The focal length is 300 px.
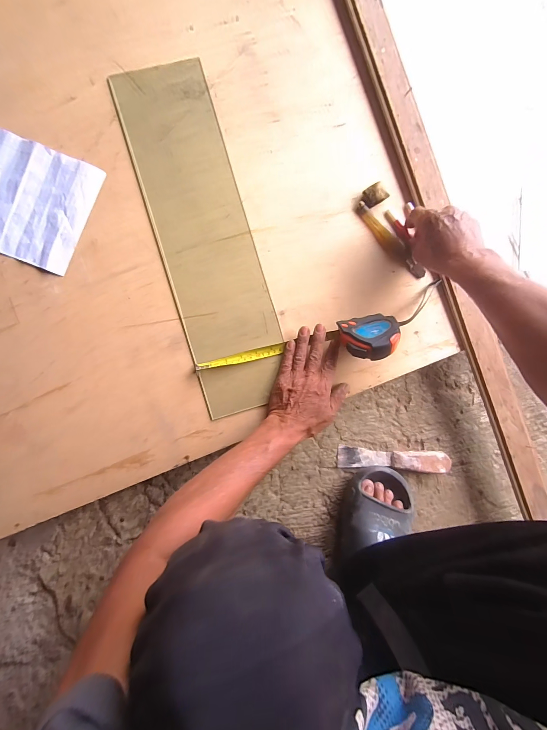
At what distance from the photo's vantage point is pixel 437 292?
1.666 ft

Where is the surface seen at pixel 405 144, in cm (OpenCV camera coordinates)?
(21.7, -36.1, 48.7)

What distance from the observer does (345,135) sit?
497 mm

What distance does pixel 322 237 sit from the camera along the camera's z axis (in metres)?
0.496

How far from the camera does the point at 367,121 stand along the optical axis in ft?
1.635

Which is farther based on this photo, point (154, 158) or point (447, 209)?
point (154, 158)

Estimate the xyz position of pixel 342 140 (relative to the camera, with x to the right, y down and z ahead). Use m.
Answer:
(0.116, -0.377, 0.497)

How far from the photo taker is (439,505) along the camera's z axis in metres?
0.553

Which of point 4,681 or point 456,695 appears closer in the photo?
point 456,695

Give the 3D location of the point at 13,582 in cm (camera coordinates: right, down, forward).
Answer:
(-42.9, 35.9, 48.9)

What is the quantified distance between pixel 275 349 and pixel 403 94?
1.542 feet

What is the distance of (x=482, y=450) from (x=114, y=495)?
67.2 cm

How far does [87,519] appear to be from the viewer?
49.8 cm

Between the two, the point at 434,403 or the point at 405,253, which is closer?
the point at 405,253

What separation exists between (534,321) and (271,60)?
1.861ft

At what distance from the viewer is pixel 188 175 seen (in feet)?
1.559

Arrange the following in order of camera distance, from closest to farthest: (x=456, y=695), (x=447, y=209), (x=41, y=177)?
(x=456, y=695), (x=447, y=209), (x=41, y=177)

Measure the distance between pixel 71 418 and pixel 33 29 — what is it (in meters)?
0.604

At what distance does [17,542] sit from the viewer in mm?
488

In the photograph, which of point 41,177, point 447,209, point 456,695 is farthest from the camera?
point 41,177

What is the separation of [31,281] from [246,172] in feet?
1.238

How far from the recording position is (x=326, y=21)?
0.497m

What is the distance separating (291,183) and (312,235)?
9.3 centimetres
